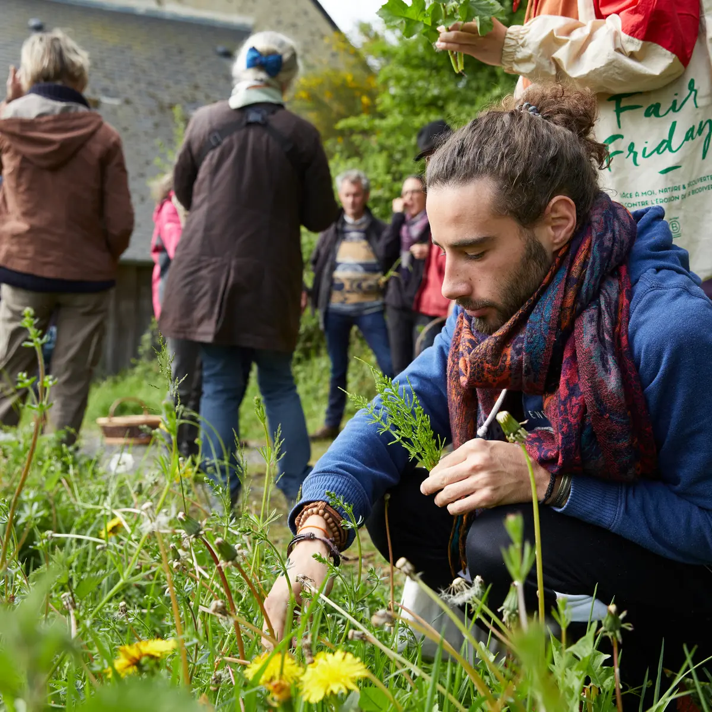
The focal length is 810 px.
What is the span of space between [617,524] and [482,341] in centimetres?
45

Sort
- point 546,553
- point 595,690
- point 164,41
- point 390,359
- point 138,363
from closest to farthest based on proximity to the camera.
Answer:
point 595,690 < point 546,553 < point 390,359 < point 138,363 < point 164,41

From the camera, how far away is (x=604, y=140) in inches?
84.6

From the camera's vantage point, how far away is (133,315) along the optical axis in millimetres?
14445

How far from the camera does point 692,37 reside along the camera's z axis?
203 centimetres

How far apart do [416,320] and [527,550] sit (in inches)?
221

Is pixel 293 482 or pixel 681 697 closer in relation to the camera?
pixel 681 697

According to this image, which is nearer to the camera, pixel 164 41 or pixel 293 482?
pixel 293 482

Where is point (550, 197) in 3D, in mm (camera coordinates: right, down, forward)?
(395, -322, 1645)

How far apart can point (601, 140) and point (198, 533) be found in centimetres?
158

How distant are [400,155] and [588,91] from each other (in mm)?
8221

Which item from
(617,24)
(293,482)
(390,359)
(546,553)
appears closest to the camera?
(546,553)

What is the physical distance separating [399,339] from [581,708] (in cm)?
503

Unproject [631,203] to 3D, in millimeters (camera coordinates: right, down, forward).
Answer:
(737, -409, 2170)

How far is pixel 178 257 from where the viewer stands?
3.73m

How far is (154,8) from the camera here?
2178cm

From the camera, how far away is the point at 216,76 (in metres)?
19.5

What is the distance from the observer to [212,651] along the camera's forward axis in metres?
1.24

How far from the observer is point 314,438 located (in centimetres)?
634

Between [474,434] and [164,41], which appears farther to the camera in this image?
[164,41]

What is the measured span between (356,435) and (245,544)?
0.35m

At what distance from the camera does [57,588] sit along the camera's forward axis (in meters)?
1.80

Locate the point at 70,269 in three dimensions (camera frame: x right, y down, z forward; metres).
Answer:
(-1.41, -0.43, 4.00)
